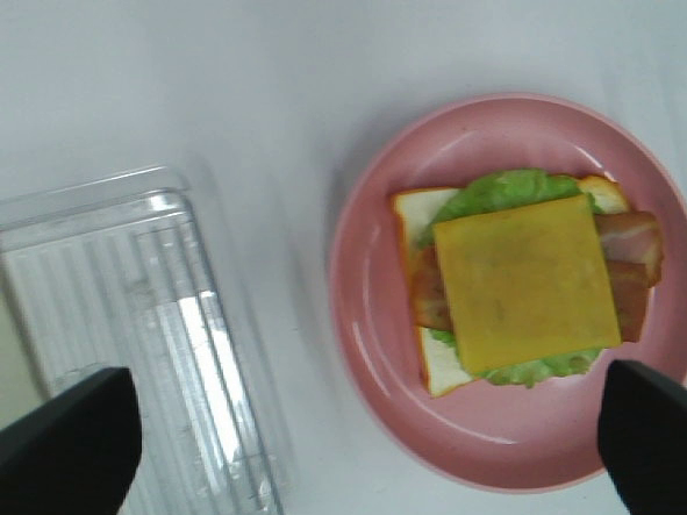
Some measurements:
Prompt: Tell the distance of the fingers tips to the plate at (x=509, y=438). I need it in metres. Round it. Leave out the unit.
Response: 0.23

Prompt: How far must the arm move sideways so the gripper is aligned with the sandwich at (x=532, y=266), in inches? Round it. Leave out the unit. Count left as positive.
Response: -3

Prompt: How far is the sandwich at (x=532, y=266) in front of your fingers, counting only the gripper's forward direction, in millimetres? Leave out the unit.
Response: 169

